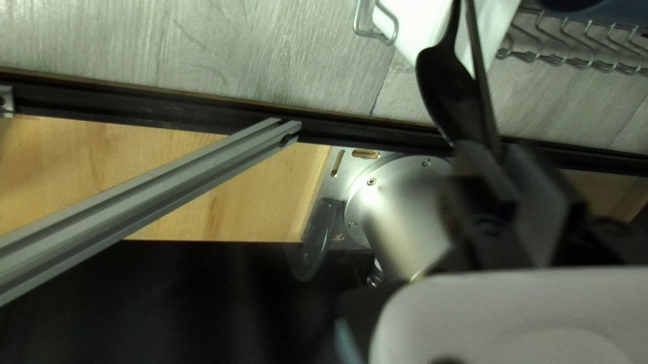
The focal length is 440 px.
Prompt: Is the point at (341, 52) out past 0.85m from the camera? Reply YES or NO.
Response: NO

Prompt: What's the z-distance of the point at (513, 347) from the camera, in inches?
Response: Roughly 2.8in from the viewpoint.

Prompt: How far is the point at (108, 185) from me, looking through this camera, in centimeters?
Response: Looks like 36.5cm.

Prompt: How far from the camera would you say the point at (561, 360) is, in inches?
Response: Roughly 2.7in.

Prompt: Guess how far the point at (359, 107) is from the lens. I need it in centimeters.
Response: Close to 38.0cm.

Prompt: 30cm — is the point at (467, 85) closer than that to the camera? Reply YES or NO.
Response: YES

